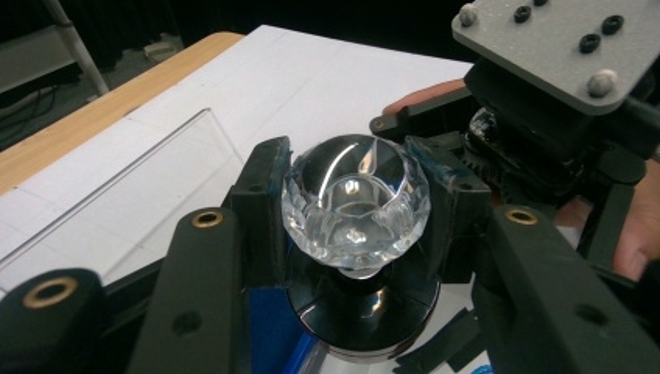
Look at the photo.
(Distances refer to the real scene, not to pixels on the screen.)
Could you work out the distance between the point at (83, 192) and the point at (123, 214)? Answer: Looks like 0.157 metres.
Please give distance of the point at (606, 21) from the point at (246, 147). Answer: Estimated: 0.290 metres.
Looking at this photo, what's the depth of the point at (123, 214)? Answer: 0.179 metres from the camera.
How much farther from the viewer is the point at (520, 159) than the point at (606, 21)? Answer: The gap is 0.044 metres.
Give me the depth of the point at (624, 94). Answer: About 0.085 metres.
